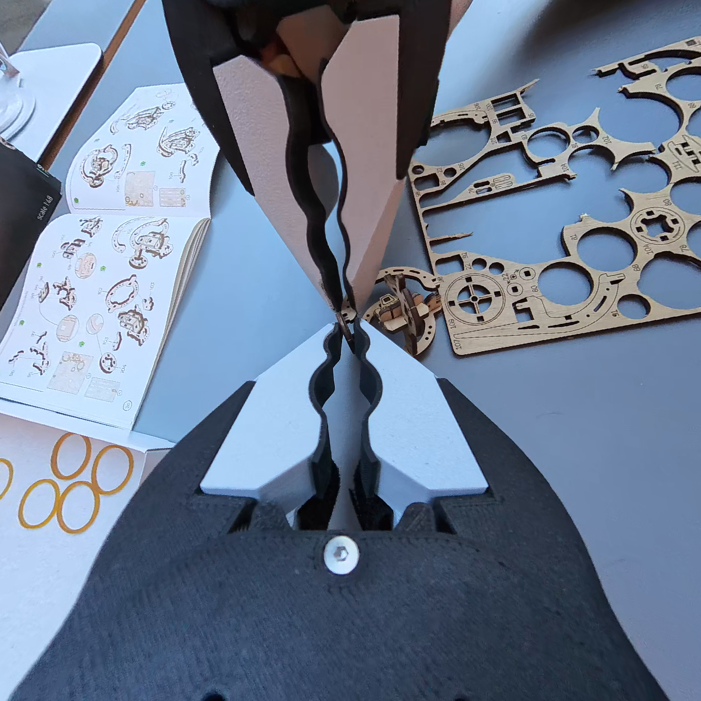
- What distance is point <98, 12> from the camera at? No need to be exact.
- 353 millimetres.
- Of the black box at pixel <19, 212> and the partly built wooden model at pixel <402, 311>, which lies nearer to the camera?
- The partly built wooden model.
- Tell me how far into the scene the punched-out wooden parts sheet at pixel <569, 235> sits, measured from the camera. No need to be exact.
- 156 millimetres.
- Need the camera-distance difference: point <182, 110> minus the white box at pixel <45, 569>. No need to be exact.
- 90 millimetres.
